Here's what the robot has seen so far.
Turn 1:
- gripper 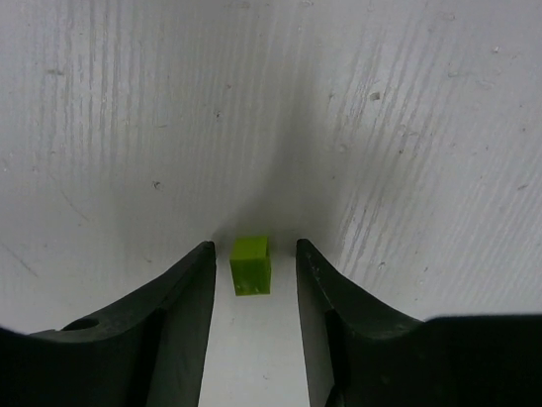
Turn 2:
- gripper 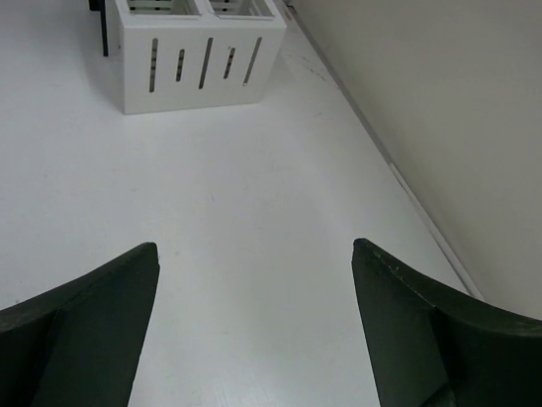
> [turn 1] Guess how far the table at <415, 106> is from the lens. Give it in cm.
About 12.9 centimeters.
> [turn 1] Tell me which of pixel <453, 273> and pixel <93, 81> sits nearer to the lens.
Pixel <93, 81> is in front.
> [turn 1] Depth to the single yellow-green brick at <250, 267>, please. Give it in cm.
Depth: 13.8 centimeters.
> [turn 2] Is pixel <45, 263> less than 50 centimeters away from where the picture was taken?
Yes.
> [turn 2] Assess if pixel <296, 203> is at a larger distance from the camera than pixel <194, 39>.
Yes.
